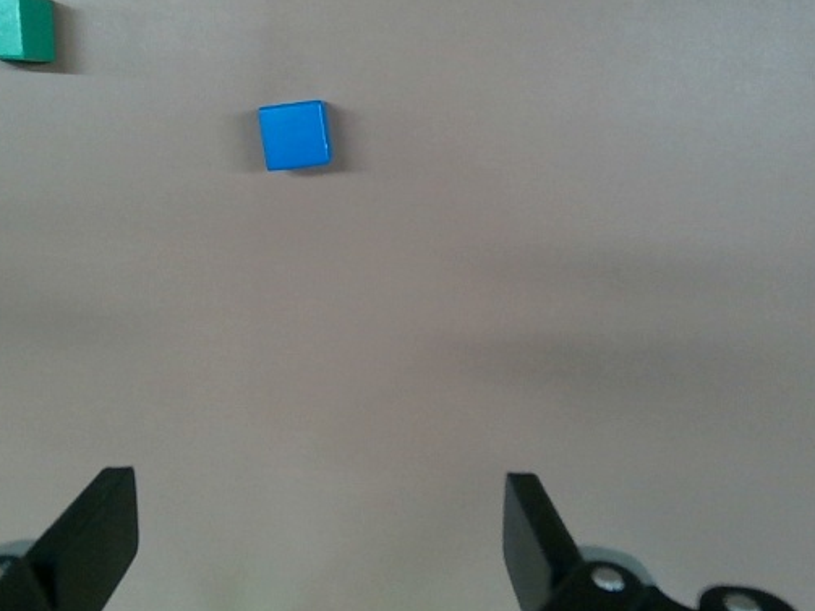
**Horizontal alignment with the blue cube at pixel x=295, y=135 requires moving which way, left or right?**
Left

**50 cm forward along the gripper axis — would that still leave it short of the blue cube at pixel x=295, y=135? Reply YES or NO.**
NO

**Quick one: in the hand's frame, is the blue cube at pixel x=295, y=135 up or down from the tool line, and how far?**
11.7 cm up

